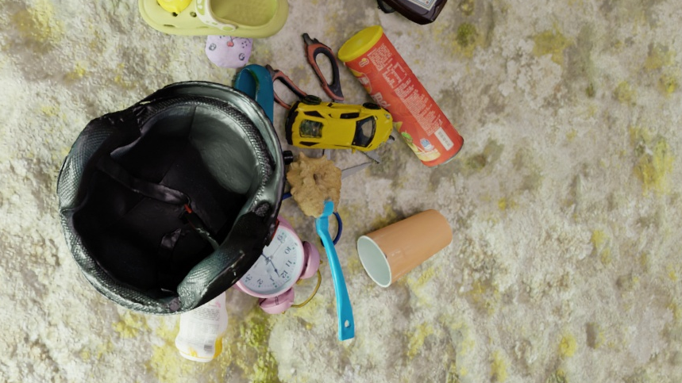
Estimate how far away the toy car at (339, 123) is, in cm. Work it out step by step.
Edge pixels: (285, 120), (393, 126)
Actual size parallel to the image plane ≈ 14.7 cm
Size in the image = sqrt((393 - 285)^2 + (126 - 120)^2) = 108 px
Focal length ≈ 730 px
Distance from the camera = focal length * actual size / size in the image = 730 * 14.7 / 108 = 99.4 cm
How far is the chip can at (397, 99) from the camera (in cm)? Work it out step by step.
Edge pixels: (354, 34), (447, 161)
Actual size parallel to the image plane ≈ 22.3 cm
Size in the image = sqrt((447 - 354)^2 + (161 - 34)^2) = 157 px
Distance from the camera = focal length * actual size / size in the image = 730 * 22.3 / 157 = 103.7 cm
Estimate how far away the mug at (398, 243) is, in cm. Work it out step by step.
Edge pixels: (361, 264), (451, 228)
Actual size parallel to the image plane ≈ 13.9 cm
Size in the image = sqrt((451 - 361)^2 + (264 - 228)^2) = 97 px
Distance from the camera = focal length * actual size / size in the image = 730 * 13.9 / 97 = 104.6 cm
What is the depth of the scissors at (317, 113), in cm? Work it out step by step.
Edge pixels: (302, 37), (393, 138)
Actual size parallel to the image plane ≈ 19.1 cm
Size in the image = sqrt((393 - 302)^2 + (138 - 37)^2) = 136 px
Distance from the camera = focal length * actual size / size in the image = 730 * 19.1 / 136 = 102.5 cm
